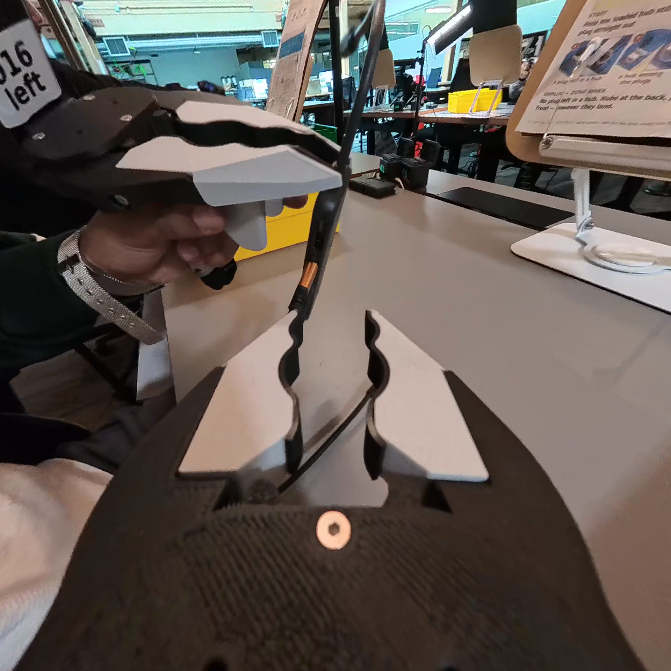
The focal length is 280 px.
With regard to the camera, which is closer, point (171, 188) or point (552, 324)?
point (171, 188)

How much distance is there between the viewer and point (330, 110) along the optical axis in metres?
3.778

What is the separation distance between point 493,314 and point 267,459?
327 millimetres

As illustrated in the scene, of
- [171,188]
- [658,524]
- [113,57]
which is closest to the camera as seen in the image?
[171,188]

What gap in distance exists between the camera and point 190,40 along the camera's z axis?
488.0 centimetres

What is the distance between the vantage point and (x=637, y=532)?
0.165 metres

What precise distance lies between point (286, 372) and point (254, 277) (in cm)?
36.4

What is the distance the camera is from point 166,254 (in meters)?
0.199

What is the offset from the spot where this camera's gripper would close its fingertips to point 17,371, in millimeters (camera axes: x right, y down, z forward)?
(-318, 50, 129)

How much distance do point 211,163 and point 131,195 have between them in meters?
0.039

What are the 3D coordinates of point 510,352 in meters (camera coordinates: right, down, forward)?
(0.172, 0.017, 0.277)

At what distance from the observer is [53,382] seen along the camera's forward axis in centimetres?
132.1

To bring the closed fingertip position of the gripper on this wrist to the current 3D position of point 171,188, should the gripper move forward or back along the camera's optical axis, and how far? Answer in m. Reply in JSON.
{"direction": "back", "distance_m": 0.028}

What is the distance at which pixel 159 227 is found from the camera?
0.161m

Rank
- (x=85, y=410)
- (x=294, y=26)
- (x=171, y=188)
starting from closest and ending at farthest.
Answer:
(x=171, y=188) → (x=294, y=26) → (x=85, y=410)

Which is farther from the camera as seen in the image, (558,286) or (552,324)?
(558,286)

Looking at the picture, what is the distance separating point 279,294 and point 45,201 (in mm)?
805

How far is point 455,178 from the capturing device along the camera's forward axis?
73.3cm

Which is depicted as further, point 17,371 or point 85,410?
point 85,410

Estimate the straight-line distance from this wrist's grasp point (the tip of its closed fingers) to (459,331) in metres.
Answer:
0.204

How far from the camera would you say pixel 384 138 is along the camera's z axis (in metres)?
3.248

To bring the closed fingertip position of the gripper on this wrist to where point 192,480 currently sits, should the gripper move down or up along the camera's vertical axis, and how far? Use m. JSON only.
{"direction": "down", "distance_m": 0.046}

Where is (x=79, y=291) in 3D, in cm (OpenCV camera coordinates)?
(-17.7, -3.0, 19.4)

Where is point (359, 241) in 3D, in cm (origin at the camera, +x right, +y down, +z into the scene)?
(4.3, -16.6, 49.7)

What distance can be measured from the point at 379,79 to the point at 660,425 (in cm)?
304.7

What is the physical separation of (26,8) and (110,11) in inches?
292.24

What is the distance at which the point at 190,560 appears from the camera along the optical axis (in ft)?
0.151
